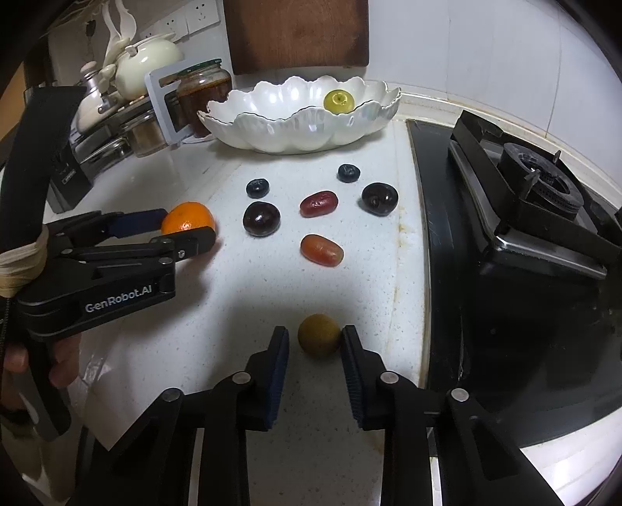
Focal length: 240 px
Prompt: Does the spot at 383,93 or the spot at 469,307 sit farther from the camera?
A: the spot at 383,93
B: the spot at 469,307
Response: A: the spot at 383,93

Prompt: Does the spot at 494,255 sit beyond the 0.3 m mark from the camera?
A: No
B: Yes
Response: A: No

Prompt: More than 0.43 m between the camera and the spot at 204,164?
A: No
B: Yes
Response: A: No

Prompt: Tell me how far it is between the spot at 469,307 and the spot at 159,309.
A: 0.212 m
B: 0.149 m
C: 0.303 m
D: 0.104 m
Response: A: 0.212 m

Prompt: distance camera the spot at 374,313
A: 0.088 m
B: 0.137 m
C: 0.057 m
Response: B: 0.137 m

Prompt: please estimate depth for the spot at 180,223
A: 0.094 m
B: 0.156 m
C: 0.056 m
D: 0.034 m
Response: B: 0.156 m

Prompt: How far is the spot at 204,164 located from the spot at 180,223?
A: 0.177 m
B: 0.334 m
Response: A: 0.177 m

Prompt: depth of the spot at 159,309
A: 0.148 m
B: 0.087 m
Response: A: 0.148 m

